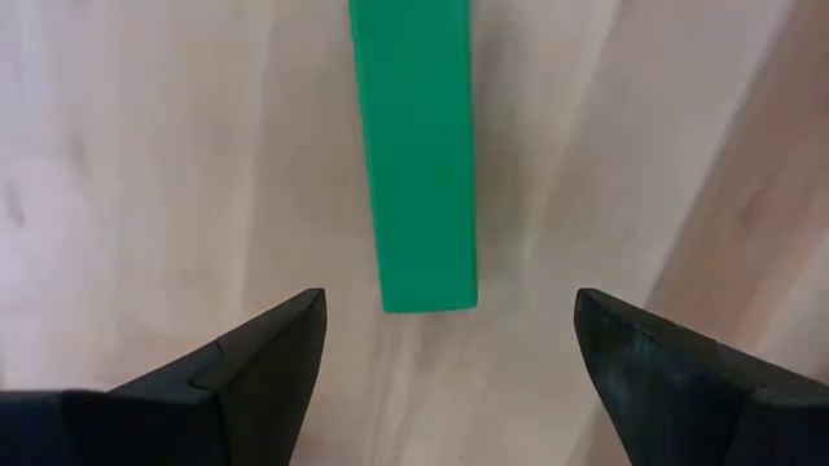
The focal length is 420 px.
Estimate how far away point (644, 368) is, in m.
0.079
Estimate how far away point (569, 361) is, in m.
0.153
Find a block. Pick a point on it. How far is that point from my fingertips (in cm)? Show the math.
Where the fingertips would meet: at (456, 310), depth ≈ 11.0 cm
Block: at (417, 155), depth ≈ 10.1 cm
Ahead = object depth − fingertip depth = 10.1 − 11.0 = -0.9 cm
Right of the fingertips ≈ -1.0 cm
Down from the fingertips ≈ -3.8 cm
Total distance = √(ahead² + right² + down²) = √((-0.9)² + (-1.0)² + (-3.8)²) = 4.0 cm
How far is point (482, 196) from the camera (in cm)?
13.2
